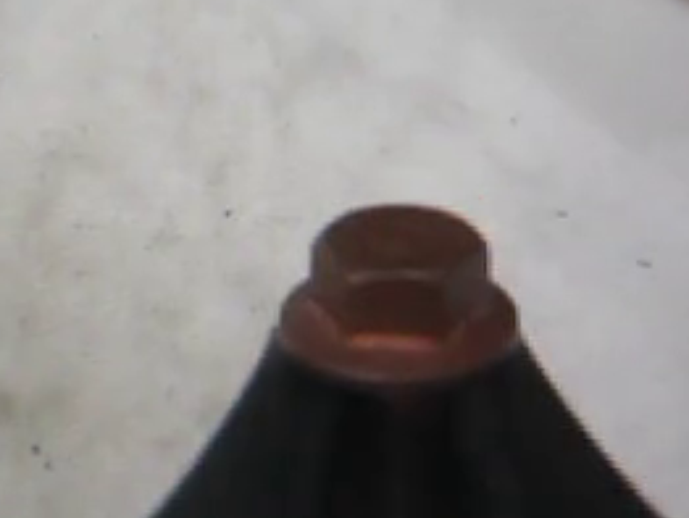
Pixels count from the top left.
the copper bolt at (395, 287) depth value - 0.104 metres
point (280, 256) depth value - 0.277 metres
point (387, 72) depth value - 0.270 metres
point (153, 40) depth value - 0.274 metres
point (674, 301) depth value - 0.269 metres
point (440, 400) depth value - 0.102 metres
